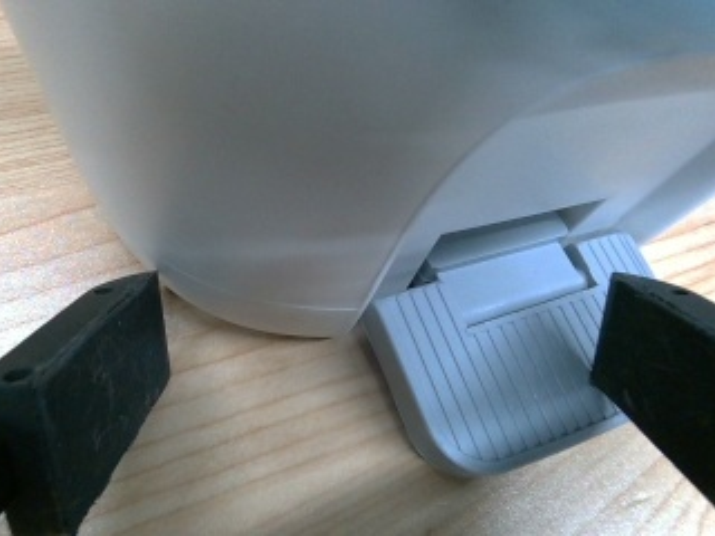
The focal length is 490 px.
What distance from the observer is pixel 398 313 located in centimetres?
10.1

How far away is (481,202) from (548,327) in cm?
4.1

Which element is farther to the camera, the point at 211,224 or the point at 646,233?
the point at 646,233

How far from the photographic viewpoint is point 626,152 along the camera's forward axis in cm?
8.2

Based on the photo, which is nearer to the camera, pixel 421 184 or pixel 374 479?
pixel 421 184

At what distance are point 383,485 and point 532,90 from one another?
0.259 feet

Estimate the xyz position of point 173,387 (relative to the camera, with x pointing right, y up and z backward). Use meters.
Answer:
(-0.038, -0.025, -0.098)

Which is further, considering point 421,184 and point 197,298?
point 197,298

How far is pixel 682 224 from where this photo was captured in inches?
6.07

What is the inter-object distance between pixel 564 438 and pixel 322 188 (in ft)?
0.239

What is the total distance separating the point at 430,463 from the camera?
101 mm

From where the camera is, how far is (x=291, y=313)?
0.092 metres

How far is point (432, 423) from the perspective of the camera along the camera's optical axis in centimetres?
9.4

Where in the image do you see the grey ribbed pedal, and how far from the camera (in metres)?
(506, 358), 0.102 metres

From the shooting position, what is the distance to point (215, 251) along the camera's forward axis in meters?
0.078

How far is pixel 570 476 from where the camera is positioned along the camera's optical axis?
0.106 metres

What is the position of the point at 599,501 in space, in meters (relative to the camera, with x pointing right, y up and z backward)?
(0.051, -0.049, -0.105)

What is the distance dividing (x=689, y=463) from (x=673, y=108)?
2.03 inches
